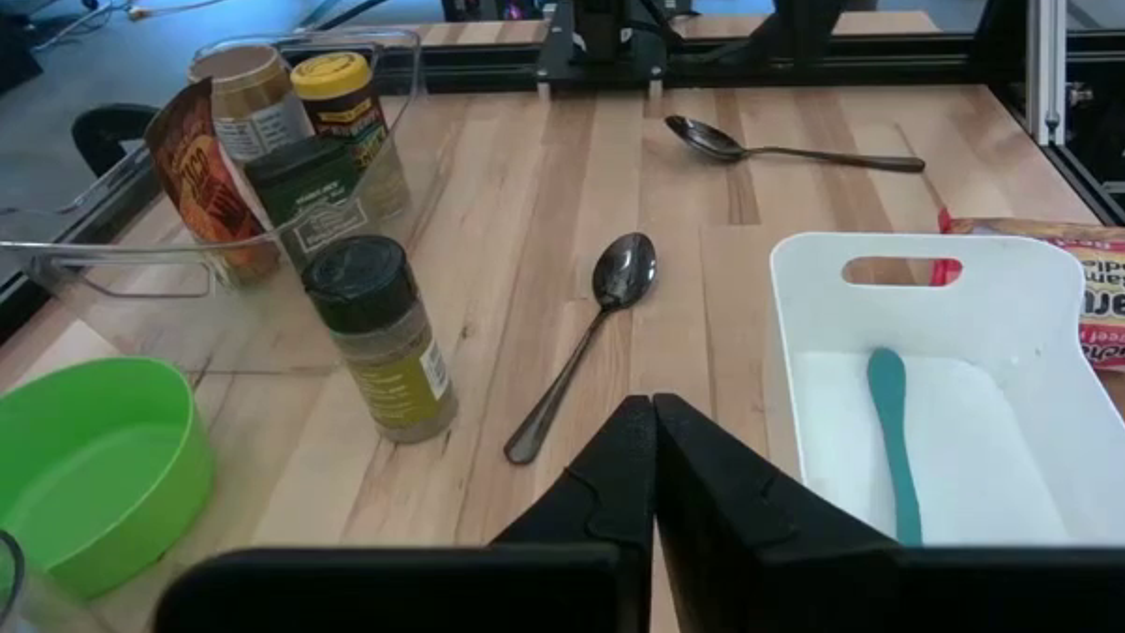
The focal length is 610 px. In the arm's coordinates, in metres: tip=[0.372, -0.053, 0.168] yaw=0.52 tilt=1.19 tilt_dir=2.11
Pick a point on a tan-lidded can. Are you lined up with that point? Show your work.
Tan-lidded can: pixel (259, 118)
Spot straight below the gripper: below the image
Gap right in the image ~ -0.242 m
Gap up in the image ~ 0.312 m
Image right, in the arm's axes = (cos(yaw), sin(yaw)) = (cos(0.52), sin(0.52)) = (0.868, 0.497)
Image up, in the arm's axes = (-sin(yaw), cos(yaw)) = (-0.497, 0.868)
Move = gap right * image right + gap up * image up = -0.242 * (0.868, 0.497) + 0.312 * (-0.497, 0.868) = (-0.365, 0.151) m
Goal = tip + move = (0.372, -0.053) + (-0.365, 0.151) = (0.007, 0.098) m
Distance to move = sqrt((-0.365)**2 + 0.151**2) = 0.395 m
Lined up (within 0.02 m)? 0.395 >= 0.02, so no
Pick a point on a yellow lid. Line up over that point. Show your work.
Yellow lid: pixel (334, 73)
Spot straight below the gripper: below the image
Gap right in the image ~ -0.185 m
Gap up in the image ~ 0.319 m
Image right, in the arm's axes = (cos(yaw), sin(yaw)) = (cos(0.52), sin(0.52)) = (0.868, 0.497)
Image up, in the arm's axes = (-sin(yaw), cos(yaw)) = (-0.497, 0.868)
Move = gap right * image right + gap up * image up = -0.185 * (0.868, 0.497) + 0.319 * (-0.497, 0.868) = (-0.319, 0.185) m
Goal = tip + move = (0.372, -0.053) + (-0.319, 0.185) = (0.053, 0.132) m
Distance to move = sqrt((-0.319)**2 + 0.185**2) = 0.369 m
Already lined up (within 0.02 m)? 0.369 >= 0.02, so no
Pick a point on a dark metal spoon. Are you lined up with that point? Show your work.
Dark metal spoon: pixel (626, 268)
Spot straight below the gripper: below the image
Gap right in the image ~ -0.005 m
Gap up in the image ~ 0.233 m
Image right, in the arm's axes = (cos(yaw), sin(yaw)) = (cos(0.52), sin(0.52)) = (0.868, 0.497)
Image up, in the arm's axes = (-sin(yaw), cos(yaw)) = (-0.497, 0.868)
Move = gap right * image right + gap up * image up = -0.005 * (0.868, 0.497) + 0.233 * (-0.497, 0.868) = (-0.120, 0.200) m
Goal = tip + move = (0.372, -0.053) + (-0.120, 0.200) = (0.252, 0.147) m
Distance to move = sqrt((-0.120)**2 + 0.200**2) = 0.233 m
Lined up (within 0.02 m)? 0.233 >= 0.02, so no
